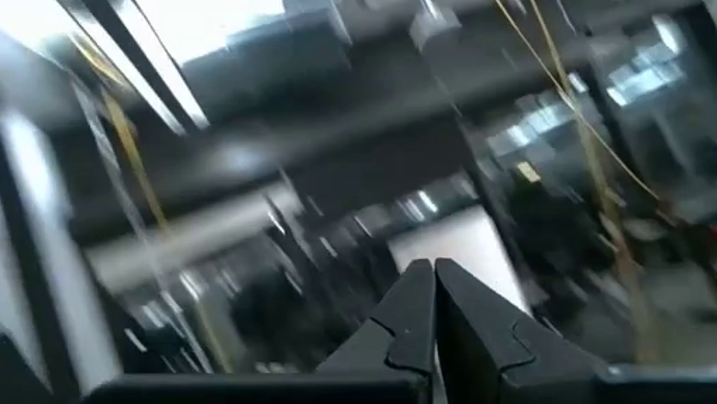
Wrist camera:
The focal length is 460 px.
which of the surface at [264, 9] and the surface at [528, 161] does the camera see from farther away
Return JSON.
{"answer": "surface at [528, 161]"}
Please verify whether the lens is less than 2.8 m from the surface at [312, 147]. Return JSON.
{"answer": false}
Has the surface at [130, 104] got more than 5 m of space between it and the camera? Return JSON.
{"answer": false}
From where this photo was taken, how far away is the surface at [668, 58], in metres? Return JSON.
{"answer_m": 4.03}
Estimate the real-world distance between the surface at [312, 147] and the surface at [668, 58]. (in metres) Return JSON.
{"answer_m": 3.42}
